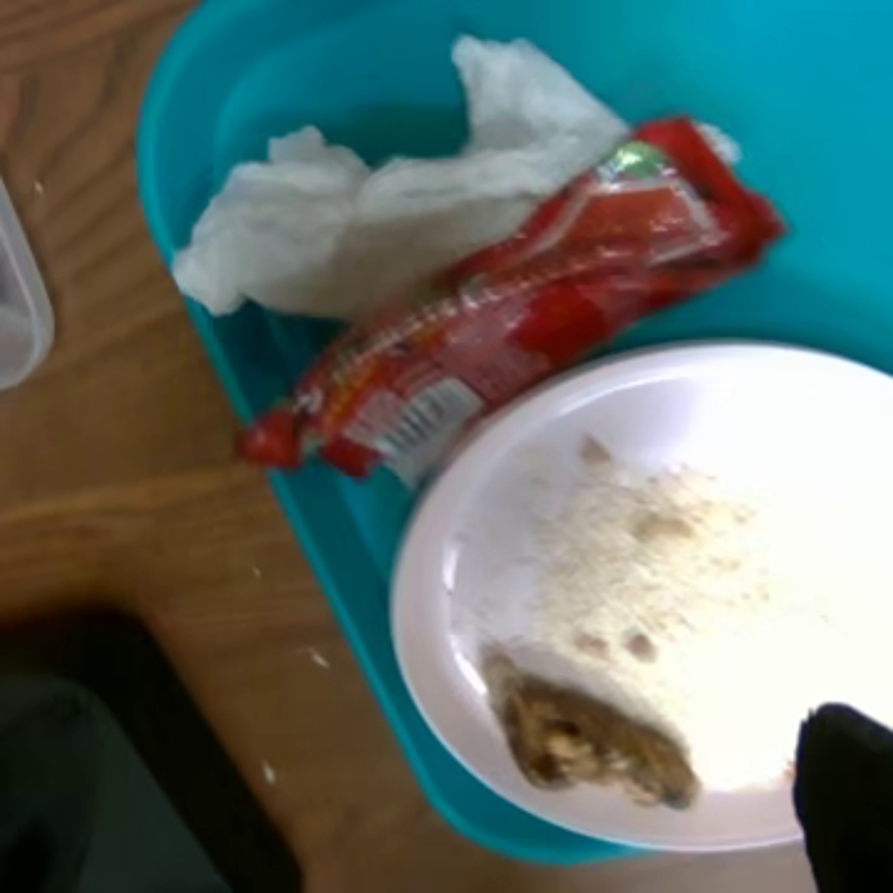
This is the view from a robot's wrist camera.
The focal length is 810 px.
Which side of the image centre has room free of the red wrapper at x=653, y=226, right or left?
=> Left
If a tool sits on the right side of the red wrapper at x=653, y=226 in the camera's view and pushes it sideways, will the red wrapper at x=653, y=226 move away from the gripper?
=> No
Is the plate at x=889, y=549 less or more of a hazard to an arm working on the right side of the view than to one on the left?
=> More
